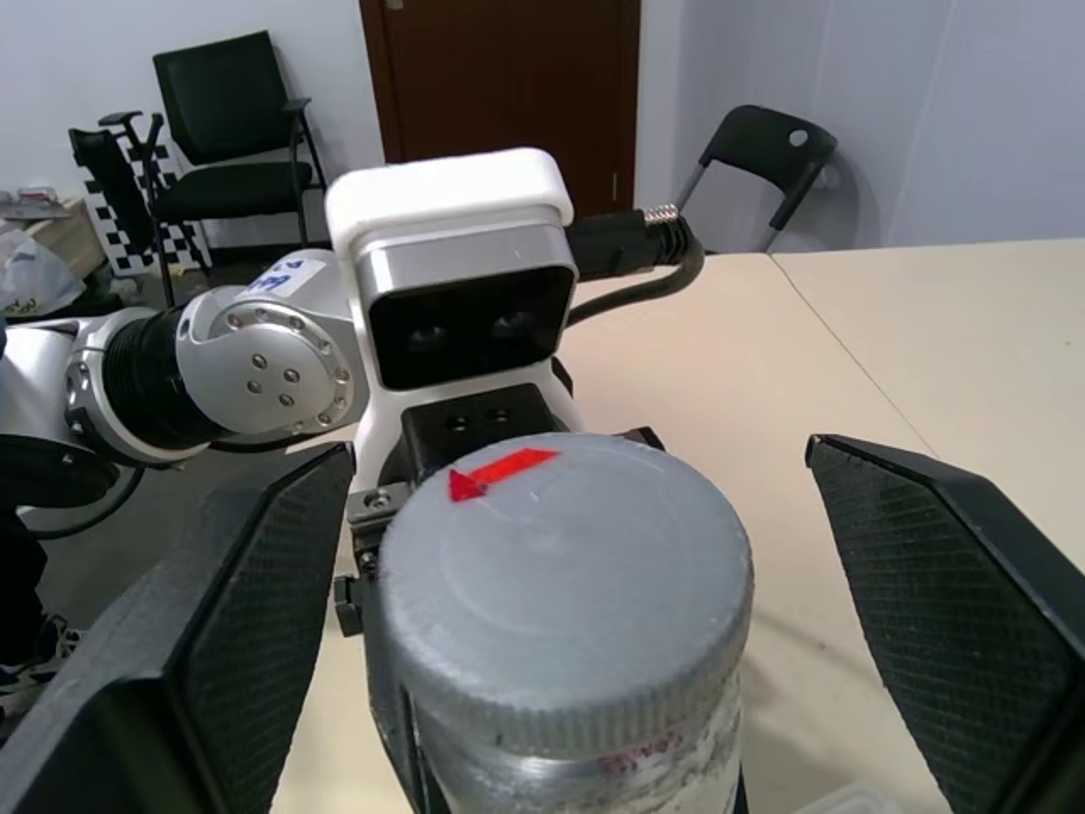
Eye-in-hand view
Q: what is distance of the round grey ribbed screw lid located at (567,609) to the camera
A: 7.1 cm
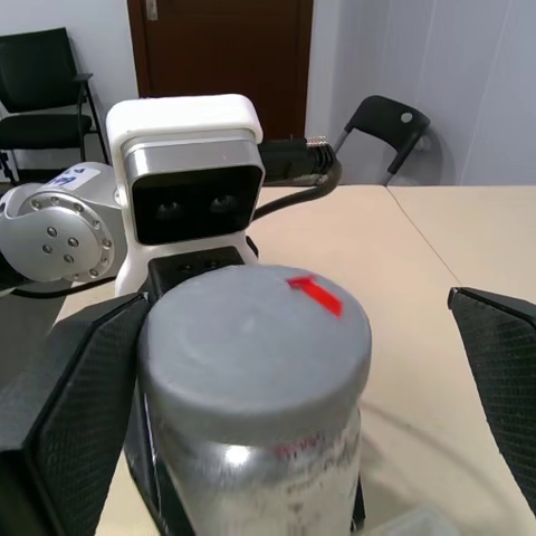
Q: what is distance of the round grey lid located at (249,363) to the camera
A: 7.9 cm
